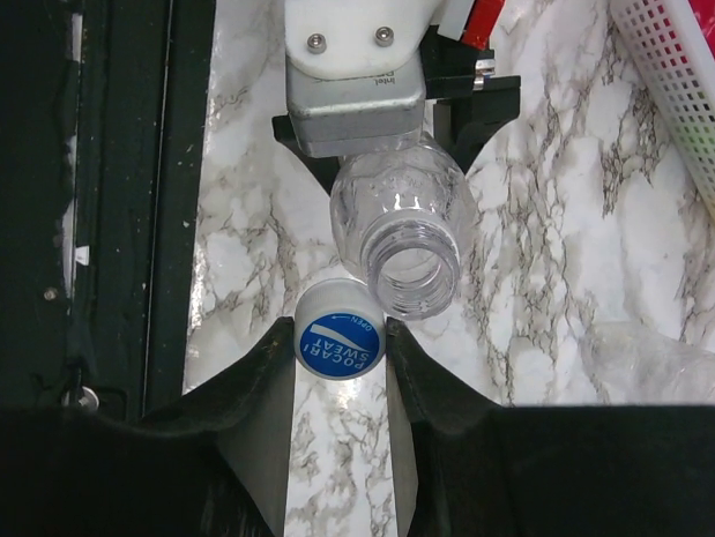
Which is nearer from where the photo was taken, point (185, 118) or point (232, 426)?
point (232, 426)

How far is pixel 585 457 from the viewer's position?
32mm

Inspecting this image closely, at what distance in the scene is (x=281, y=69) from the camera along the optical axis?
1.246 ft

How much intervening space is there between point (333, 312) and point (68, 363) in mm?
365

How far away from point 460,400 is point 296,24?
0.12 metres

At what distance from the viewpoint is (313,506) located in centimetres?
44.3

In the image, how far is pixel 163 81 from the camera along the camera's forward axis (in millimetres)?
374

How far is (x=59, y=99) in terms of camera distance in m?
0.36

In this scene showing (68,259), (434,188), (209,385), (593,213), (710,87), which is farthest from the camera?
(593,213)

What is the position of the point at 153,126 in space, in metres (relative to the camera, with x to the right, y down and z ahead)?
(-0.170, -0.118, 0.377)

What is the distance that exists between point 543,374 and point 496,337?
6.6cm

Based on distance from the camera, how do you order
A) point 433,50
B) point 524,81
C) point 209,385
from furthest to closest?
1. point 524,81
2. point 433,50
3. point 209,385

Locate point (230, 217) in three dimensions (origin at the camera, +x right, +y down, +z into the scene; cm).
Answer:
(-11.0, -4.4, 39.2)

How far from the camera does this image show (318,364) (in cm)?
13.8

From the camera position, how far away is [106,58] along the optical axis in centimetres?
36.3

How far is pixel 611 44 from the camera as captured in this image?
0.41m

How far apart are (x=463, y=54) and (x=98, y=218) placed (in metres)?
0.35

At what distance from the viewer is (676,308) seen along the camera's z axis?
45.8 centimetres

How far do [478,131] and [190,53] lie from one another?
0.912 feet

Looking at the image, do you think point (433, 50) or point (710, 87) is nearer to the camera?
point (433, 50)

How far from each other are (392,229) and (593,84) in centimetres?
37.5

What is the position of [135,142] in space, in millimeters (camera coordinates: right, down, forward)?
(-185, -105, 376)

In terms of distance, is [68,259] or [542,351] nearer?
[68,259]
